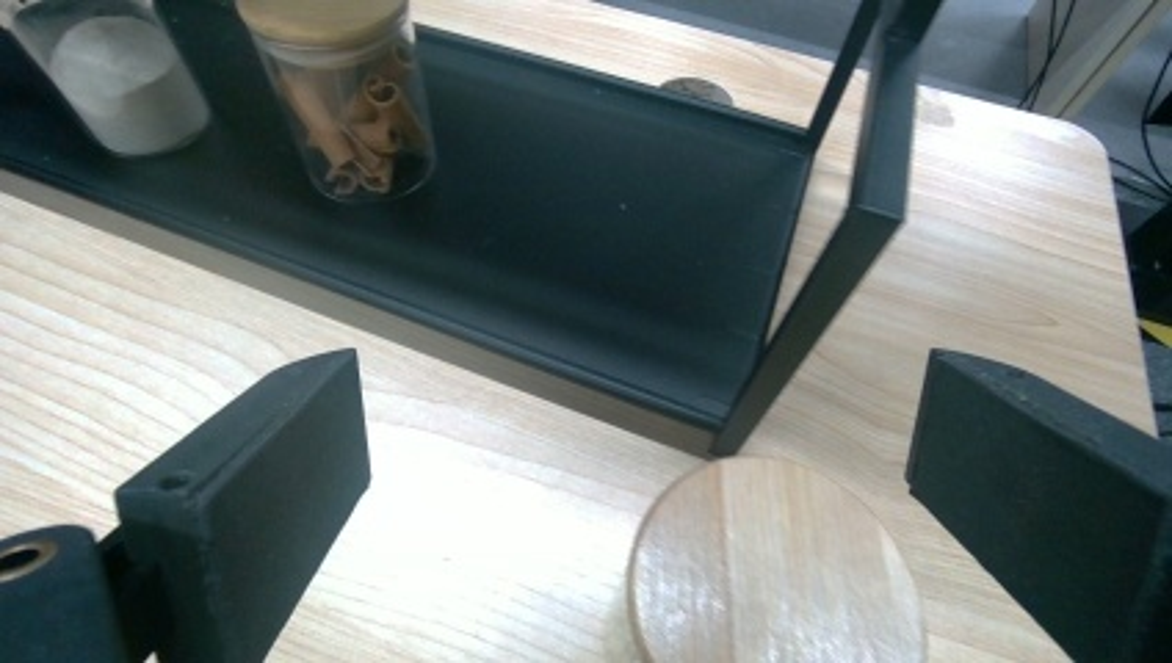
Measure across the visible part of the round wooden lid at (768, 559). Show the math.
True size ≈ 6.4 cm
Edge pixels: (631, 559), (902, 559)
Size in the image = 902 - 631 = 271 px
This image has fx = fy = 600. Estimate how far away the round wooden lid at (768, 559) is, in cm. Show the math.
Depth = focal length * true size / size in the image = 600 * 6.4 / 271 = 14.2 cm
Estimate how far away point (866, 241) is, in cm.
13.3
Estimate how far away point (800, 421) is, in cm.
25.6
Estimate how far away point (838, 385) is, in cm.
26.6
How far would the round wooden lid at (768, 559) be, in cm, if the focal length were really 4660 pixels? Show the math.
Depth = focal length * true size / size in the image = 4660 * 6.4 / 271 = 110.1 cm
